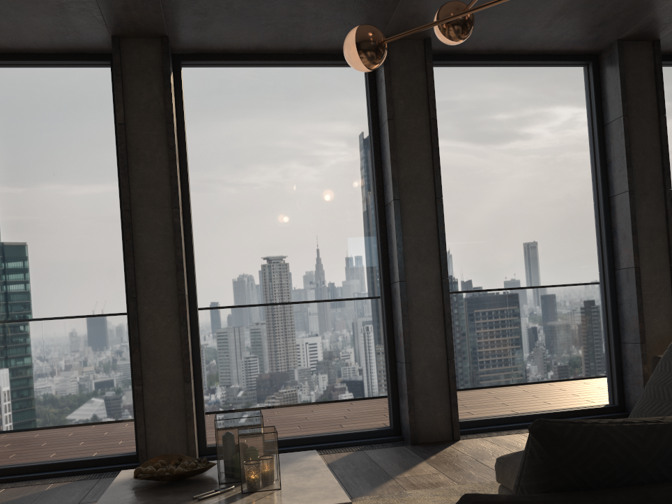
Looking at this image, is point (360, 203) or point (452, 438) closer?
point (452, 438)

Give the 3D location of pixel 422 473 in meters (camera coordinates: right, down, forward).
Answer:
(0.52, 1.32, 3.56)

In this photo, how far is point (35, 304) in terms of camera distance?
4361mm

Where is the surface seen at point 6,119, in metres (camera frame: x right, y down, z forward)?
(-2.34, -0.94, 4.49)

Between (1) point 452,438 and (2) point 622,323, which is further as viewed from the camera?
(2) point 622,323

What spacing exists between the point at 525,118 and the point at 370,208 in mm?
1512

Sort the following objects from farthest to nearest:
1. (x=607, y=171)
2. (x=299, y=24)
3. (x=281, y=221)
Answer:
(x=607, y=171), (x=281, y=221), (x=299, y=24)

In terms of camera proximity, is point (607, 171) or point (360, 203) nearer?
point (360, 203)

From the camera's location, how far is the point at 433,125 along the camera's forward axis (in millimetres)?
4708

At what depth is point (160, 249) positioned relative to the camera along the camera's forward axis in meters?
4.29

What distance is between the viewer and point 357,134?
4914mm

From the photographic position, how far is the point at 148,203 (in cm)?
432

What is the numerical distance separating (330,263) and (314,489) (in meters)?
2.64

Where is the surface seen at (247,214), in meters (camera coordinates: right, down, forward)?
(-0.67, -0.28, 4.69)

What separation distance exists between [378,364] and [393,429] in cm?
51

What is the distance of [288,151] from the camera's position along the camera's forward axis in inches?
189

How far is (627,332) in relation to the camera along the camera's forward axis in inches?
195

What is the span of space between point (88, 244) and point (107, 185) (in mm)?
454

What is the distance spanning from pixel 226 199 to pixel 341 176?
91 cm

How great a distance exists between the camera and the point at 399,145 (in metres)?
4.68

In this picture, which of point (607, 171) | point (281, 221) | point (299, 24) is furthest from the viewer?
point (607, 171)

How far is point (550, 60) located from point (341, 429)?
135 inches

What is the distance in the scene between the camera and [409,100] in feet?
15.5
